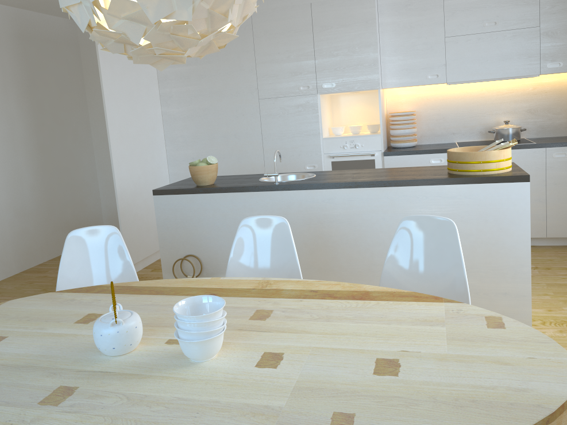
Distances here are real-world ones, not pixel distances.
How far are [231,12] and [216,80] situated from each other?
3858 millimetres

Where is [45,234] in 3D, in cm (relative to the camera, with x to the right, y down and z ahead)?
(-261, 23, 561)

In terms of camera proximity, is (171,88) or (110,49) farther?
(171,88)

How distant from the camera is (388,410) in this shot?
1188mm

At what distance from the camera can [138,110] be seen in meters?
4.95

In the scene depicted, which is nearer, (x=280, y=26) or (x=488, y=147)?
(x=488, y=147)

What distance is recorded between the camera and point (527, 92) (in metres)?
4.88

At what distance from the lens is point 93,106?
6.27 metres

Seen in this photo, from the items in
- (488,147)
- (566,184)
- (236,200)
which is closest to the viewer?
(488,147)

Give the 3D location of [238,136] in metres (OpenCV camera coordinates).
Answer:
(-0.46, -0.78, 5.18)

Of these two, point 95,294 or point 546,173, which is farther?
point 546,173

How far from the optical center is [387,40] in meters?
4.77

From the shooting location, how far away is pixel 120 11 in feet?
4.21

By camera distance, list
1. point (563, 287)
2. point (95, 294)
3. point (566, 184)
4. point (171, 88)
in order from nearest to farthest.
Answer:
point (95, 294) → point (563, 287) → point (566, 184) → point (171, 88)

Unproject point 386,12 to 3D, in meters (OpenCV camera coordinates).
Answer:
(0.98, -1.89, 4.72)

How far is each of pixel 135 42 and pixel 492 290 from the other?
2.52 meters

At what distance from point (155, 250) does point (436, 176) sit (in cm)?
316

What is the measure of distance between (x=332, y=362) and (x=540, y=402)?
51cm

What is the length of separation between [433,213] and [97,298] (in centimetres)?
193

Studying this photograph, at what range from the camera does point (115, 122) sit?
4.59m

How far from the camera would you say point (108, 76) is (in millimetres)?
4493

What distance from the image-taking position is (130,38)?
136cm

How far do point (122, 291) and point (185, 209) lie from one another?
1.38m
